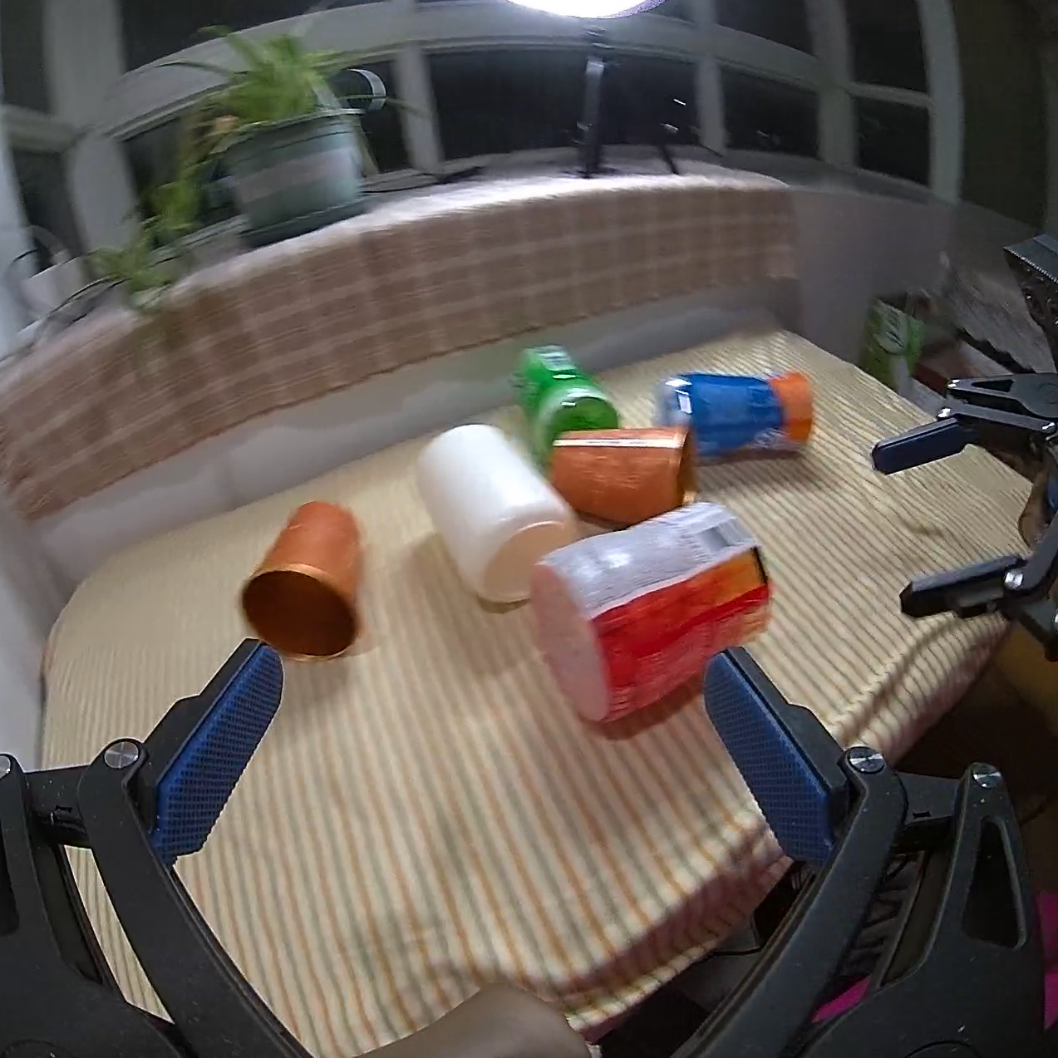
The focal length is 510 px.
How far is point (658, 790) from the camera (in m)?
0.199
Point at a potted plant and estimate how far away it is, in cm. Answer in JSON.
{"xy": [289, 144], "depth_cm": 35.1}
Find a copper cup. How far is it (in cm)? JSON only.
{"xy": [299, 602], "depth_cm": 30.3}
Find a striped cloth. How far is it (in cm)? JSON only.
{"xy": [419, 279], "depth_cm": 39.0}
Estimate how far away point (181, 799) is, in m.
0.061
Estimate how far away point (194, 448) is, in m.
0.393
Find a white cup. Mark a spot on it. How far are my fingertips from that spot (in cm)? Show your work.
Where the fingertips would meet: at (487, 637), depth ≈ 13.1 cm
White cup: at (493, 508), depth ≈ 26.8 cm
Ahead = object depth - fingertip depth = 26.8 - 13.1 = 13.7 cm
Right of the fingertips ≈ 0.3 cm
Down from the fingertips ≈ -3.3 cm
Straight-line distance = sqrt(ahead^2 + right^2 + down^2) = sqrt(13.7^2 + 0.3^2 + (-3.3)^2) = 14.1 cm
